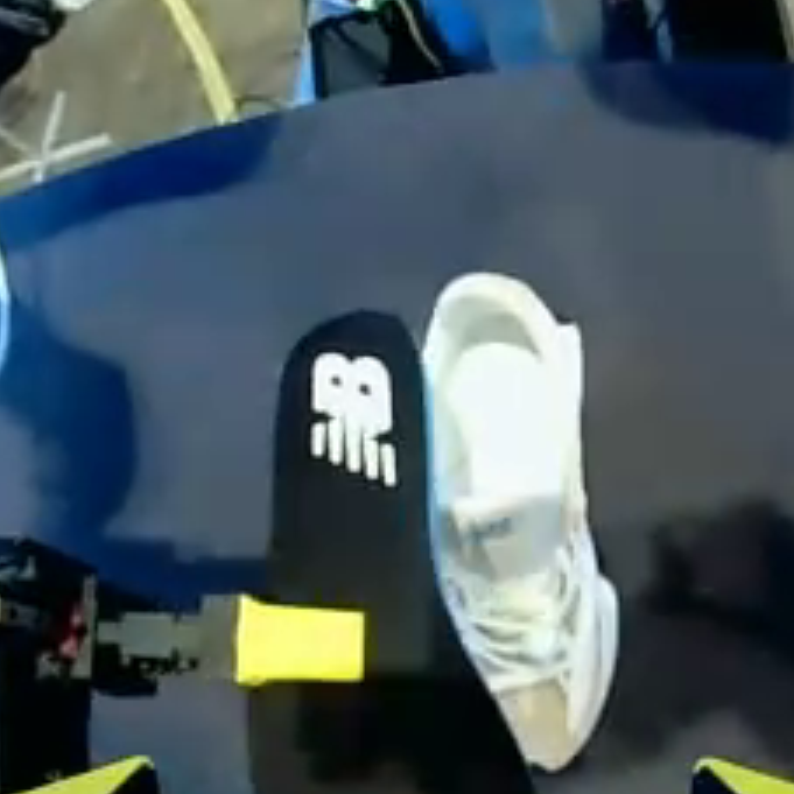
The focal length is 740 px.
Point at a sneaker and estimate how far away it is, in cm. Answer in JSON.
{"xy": [508, 508], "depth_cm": 30.7}
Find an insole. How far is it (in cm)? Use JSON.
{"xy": [386, 687], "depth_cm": 22.6}
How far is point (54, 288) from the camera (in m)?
0.602
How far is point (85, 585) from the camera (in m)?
0.224
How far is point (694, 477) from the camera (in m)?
0.449
